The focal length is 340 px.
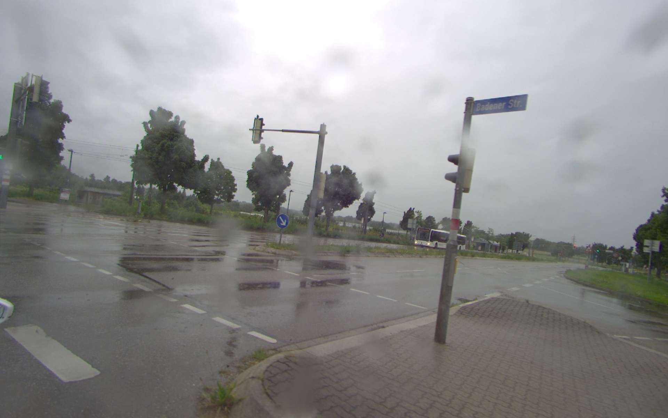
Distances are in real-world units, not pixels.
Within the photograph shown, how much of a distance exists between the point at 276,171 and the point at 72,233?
2652cm

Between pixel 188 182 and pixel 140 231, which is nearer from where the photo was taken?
pixel 140 231

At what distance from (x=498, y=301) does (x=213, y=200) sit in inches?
1914

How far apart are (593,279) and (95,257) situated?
1017 inches

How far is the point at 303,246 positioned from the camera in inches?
596

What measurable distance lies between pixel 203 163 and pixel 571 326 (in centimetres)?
3246

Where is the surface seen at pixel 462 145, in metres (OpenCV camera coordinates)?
(1.82, -1.00, 4.92)

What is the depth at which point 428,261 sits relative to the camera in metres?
20.8

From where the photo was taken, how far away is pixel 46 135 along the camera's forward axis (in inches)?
1140

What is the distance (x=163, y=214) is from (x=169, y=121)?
868cm

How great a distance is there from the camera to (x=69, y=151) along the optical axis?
28753 mm

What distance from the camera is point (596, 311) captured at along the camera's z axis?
1048cm

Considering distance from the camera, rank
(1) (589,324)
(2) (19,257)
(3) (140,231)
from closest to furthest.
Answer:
(2) (19,257) → (1) (589,324) → (3) (140,231)

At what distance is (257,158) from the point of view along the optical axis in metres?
36.6

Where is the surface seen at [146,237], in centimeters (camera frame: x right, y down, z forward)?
(-723, 69, 1315)

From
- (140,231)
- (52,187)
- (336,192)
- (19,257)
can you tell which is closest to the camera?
(19,257)

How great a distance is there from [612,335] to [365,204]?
67.7 m

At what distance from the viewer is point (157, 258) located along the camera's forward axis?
8644 mm

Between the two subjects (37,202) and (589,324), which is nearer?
(589,324)

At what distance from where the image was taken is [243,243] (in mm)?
16289

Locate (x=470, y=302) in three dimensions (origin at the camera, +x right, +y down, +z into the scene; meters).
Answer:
(3.43, 2.05, 8.73)

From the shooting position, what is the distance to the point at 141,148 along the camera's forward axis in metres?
31.9
